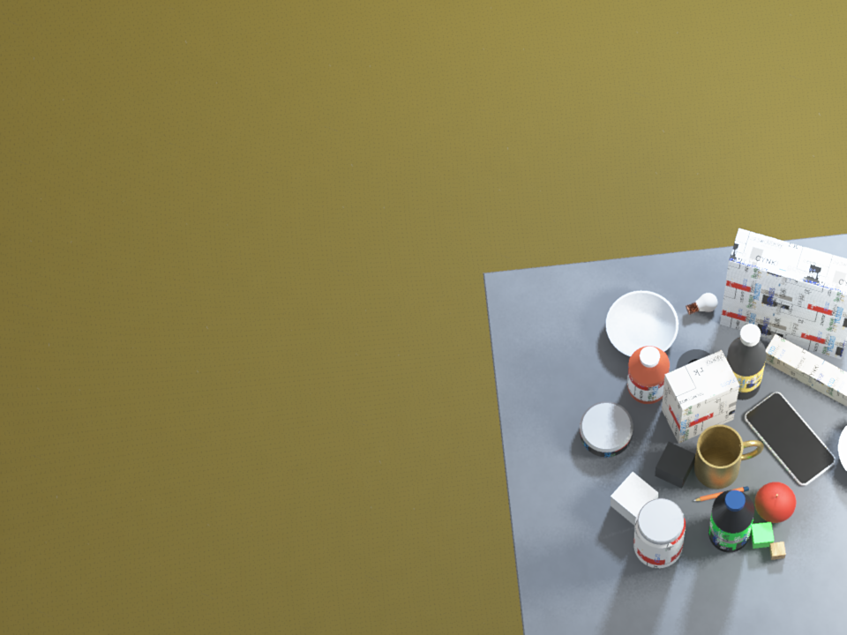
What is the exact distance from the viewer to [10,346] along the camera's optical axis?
5.443 meters

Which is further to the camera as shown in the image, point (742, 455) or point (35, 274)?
point (35, 274)

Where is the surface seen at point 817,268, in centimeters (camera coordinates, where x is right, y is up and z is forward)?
(60.0, 7.5, 425.9)

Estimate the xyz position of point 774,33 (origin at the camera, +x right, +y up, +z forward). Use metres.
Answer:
(0.702, 0.569, 5.595)

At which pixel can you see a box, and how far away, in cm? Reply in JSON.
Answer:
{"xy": [700, 396], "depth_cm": 431.4}

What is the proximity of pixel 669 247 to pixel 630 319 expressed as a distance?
92.7cm

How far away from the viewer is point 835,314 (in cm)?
433.1

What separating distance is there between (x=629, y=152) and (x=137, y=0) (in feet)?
3.457

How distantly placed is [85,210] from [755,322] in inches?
63.72

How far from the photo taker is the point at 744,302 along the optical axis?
440.8 centimetres

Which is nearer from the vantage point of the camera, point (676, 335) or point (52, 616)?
point (676, 335)

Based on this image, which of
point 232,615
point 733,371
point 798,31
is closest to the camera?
point 733,371

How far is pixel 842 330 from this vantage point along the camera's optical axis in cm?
438.4

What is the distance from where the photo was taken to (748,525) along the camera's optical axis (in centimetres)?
428.9

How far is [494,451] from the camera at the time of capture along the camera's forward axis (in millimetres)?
5319

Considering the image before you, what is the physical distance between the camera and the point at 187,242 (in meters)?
5.501

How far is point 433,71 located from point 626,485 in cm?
145.8

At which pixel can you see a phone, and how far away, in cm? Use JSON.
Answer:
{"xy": [790, 438], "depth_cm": 445.2}

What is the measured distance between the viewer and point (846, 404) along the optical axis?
4.466 meters
